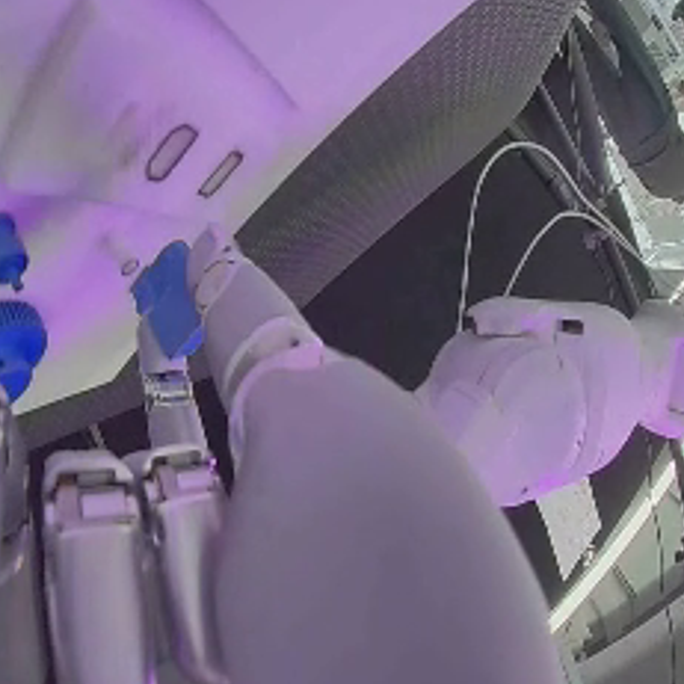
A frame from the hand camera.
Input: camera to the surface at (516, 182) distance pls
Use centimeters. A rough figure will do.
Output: Close to 70cm.
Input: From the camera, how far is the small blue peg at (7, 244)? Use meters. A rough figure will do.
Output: About 0.10m from the camera.
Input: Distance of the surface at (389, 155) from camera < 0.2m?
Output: no
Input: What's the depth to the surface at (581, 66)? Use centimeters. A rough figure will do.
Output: 55cm.
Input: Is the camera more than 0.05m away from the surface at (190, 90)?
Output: yes
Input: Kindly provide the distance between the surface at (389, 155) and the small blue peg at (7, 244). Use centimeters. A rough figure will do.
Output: approx 32cm
